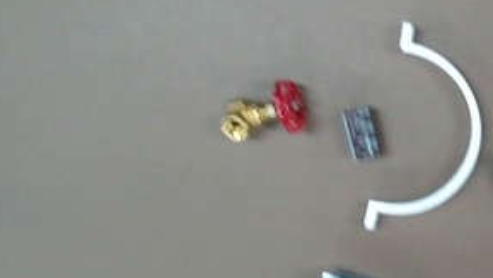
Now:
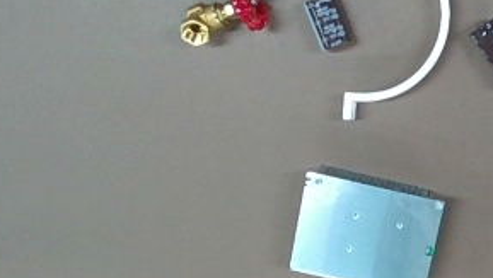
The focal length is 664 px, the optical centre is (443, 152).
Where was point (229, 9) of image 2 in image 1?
[270, 109]
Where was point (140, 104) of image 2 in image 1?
[170, 187]
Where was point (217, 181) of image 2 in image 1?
[233, 269]
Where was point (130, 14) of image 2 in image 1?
[174, 101]
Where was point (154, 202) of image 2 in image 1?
out of view
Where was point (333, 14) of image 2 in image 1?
[368, 126]
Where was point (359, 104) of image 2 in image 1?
[381, 214]
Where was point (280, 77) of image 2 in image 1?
[309, 178]
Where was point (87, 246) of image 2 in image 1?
out of view
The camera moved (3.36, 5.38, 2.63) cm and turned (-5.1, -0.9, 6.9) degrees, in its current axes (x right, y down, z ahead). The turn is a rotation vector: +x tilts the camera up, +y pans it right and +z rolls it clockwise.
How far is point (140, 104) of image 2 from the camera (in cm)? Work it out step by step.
In image 1: (170, 187)
Lens distortion: small
With the camera's turn undone = (170, 187) rotated by (5.1, 0.9, -6.9) degrees = (185, 160)
Shift in y = 160 - 104 = 56 px
Pixels from centre = 160 - 152 = 8 px
Depth = (focal length * move down - pixels from centre * move ahead) / shift = (664 * 5.38 - 8 * 2.63) / 56 = (3572.32 - 21.04) / 56 = 3551.28 / 56 = 63.4 cm
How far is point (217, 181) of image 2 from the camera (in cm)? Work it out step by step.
In image 1: (233, 269)
Lens distortion: small
With the camera's turn undone = (233, 269) rotated by (5.1, 0.9, -6.9) degrees = (259, 232)
Shift in y = 232 - 181 = 51 px
Pixels from centre = 232 - 152 = 80 px
Depth = (focal length * move down - pixels from centre * move ahead) / shift = (664 * 5.38 - 80 * 2.63) / 51 = (3572.32 - 210.4) / 51 = 3361.92 / 51 = 65.9 cm
